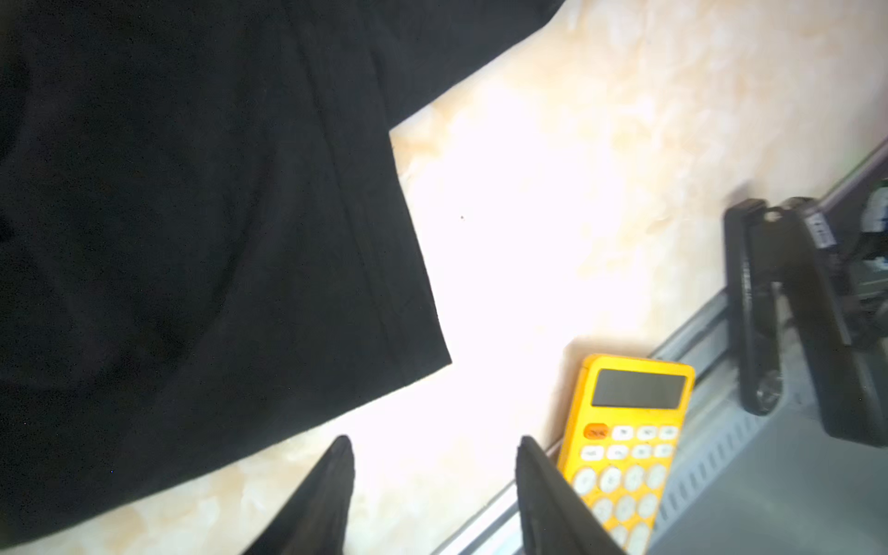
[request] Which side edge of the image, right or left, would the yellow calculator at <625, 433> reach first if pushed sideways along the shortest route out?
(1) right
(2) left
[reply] 1
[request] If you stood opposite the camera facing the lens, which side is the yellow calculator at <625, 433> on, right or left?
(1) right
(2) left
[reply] 2
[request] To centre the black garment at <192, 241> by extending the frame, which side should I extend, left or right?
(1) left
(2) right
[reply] 1
